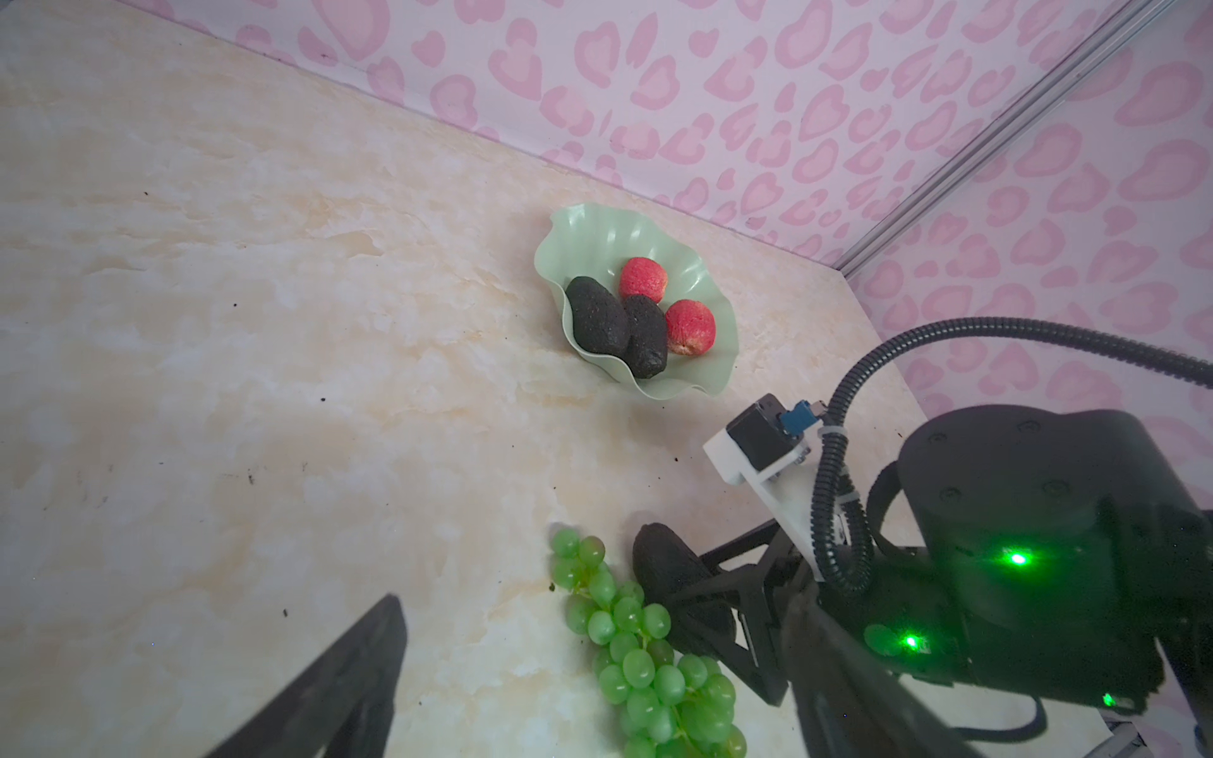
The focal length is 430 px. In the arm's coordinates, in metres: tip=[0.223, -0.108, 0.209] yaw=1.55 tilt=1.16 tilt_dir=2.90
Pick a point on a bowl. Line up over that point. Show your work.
Bowl: pixel (596, 238)
Spot straight below the gripper: (426, 684)
Offset right in the picture ≈ 0.086 m
Offset up in the picture ≈ 0.373 m
Picture right, in the arm's axes = (cos(yaw), sin(yaw)) = (cos(1.55), sin(1.55)) = (0.021, 1.000)
Picture up, in the arm's axes = (-sin(yaw), cos(yaw)) = (-1.000, 0.021)
Move = offset right * picture right + offset up * picture up = 0.086 * (0.021, 1.000) + 0.373 * (-1.000, 0.021) = (-0.371, 0.094) m
Target = tip + move = (0.223, -0.108) + (-0.371, 0.094) = (-0.148, -0.014) m
Distance to move = sqrt((-0.371)^2 + 0.094^2) = 0.383 m
Lined up to begin with (within 0.02 m)? 0.383 >= 0.02, so no
